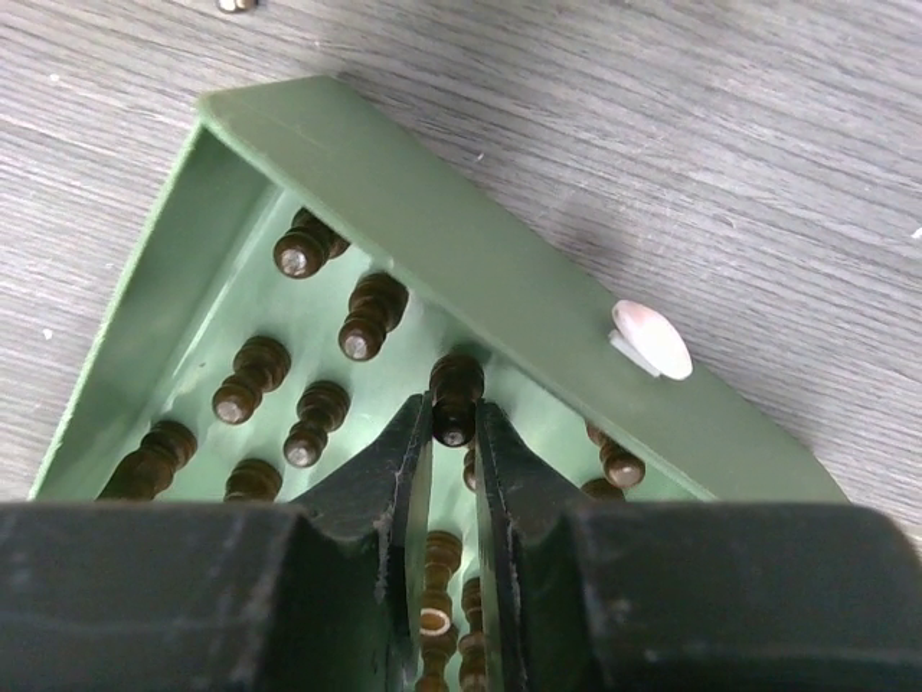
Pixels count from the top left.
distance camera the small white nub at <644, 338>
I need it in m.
Approx. 0.116 meters.
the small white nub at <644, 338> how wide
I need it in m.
Approx. 0.011 meters.
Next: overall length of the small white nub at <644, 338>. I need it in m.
Approx. 0.021 meters.
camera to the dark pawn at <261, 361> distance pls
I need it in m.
Approx. 0.160 meters.
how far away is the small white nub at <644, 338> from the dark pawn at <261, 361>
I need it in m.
Approx. 0.105 meters.
